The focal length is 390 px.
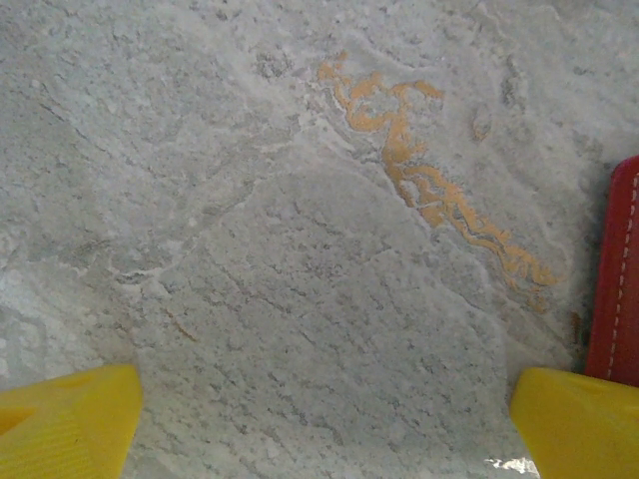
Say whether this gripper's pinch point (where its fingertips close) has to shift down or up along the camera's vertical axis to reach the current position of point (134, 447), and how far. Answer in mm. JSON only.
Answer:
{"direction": "down", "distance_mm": 18}

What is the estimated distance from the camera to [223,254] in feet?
0.303

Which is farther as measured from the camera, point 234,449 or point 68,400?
point 234,449

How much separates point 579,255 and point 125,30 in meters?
0.115

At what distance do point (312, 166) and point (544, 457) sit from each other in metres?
0.081

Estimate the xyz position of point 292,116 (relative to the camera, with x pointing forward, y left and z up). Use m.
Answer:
(0.088, 0.007, 0.028)

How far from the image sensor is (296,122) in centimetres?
8.8

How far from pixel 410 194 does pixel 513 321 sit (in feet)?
0.124

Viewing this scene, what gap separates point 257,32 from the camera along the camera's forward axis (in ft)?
0.283

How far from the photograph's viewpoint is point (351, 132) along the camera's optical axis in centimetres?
8.7

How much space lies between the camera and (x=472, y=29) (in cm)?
8.3

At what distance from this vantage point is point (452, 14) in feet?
0.273

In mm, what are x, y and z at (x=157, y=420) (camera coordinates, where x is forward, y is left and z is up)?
(98, 42, -46)

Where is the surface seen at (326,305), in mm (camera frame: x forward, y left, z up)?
(92, -1, -15)

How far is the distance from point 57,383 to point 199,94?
68mm

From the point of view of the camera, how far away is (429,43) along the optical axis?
0.276 feet

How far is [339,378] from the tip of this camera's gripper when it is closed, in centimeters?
0.3

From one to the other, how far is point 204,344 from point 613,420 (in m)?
0.083

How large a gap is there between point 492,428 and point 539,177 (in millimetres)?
60

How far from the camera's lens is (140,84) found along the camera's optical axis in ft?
0.292

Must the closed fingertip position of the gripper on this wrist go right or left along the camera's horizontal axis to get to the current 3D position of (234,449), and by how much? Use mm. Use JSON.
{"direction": "left", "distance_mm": 24}

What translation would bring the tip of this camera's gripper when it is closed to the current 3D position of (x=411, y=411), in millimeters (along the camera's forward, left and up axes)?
(1, -20, -6)

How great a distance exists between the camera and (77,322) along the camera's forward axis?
0.096 m
